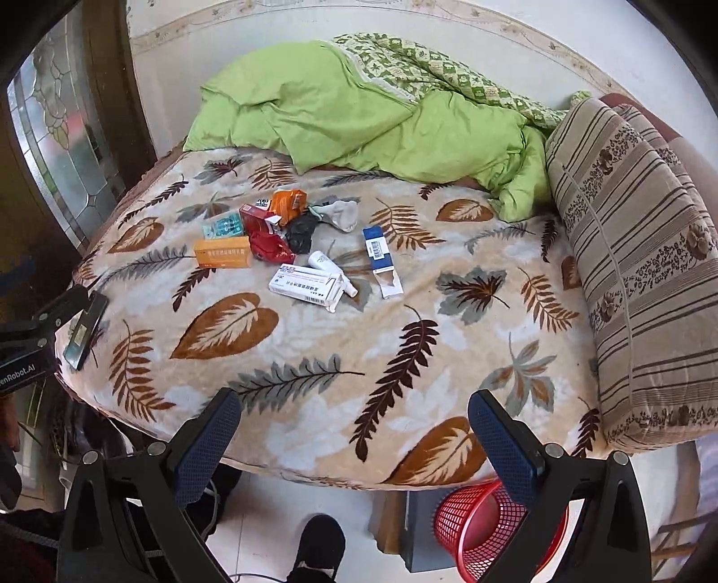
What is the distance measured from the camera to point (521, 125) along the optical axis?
549 mm

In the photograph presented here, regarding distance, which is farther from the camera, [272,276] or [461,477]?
[272,276]

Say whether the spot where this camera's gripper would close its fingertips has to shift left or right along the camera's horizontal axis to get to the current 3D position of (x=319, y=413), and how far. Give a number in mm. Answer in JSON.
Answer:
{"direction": "left", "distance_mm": 46}

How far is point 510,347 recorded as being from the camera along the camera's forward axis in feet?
1.344

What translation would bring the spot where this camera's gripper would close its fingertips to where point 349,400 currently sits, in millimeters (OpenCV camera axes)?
(-7, 83, 221)

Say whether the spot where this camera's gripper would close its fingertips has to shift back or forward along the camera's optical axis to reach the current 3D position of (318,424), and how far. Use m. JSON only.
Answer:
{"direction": "forward", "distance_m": 0.205}

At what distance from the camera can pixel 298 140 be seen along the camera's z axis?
0.576 metres

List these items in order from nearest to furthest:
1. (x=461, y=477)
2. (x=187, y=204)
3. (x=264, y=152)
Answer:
(x=461, y=477)
(x=187, y=204)
(x=264, y=152)

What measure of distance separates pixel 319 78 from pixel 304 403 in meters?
0.728

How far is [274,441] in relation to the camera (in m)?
0.321

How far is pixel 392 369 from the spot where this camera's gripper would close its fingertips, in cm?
25.6

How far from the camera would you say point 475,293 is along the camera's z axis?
46.5cm

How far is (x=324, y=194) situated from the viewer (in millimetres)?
584

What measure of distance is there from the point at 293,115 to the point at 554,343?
0.772m

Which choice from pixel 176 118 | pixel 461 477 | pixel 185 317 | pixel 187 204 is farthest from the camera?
pixel 176 118

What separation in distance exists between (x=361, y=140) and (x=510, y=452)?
2.316 ft

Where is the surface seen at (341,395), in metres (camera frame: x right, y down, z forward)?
(-0.017, 0.114, 0.353)

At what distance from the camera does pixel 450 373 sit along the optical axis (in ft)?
1.237

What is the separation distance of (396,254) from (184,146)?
795mm

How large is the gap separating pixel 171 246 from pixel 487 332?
0.623 metres

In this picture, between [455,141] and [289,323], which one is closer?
[289,323]

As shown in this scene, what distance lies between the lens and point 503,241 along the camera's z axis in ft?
1.736

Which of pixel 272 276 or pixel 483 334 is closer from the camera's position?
pixel 483 334

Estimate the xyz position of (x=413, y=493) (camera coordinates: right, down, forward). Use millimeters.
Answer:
(113, 354, 434)

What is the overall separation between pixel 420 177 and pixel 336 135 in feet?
0.783

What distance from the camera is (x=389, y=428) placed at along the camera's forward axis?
33.5 centimetres

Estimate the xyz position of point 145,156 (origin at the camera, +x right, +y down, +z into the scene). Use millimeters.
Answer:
(-938, -685, 824)
